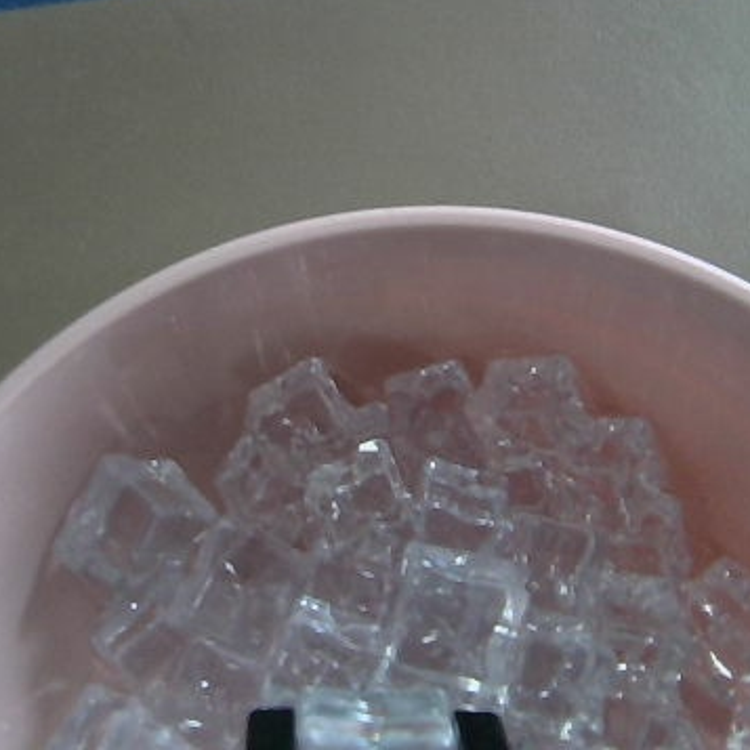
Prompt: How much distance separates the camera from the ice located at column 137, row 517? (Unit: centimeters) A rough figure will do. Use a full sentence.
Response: Along the camera's viewing axis, the ice located at column 137, row 517 is 21 centimeters out.

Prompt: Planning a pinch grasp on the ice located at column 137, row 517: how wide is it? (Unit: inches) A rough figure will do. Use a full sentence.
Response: The span of the ice located at column 137, row 517 from edge to edge is 1 inch.

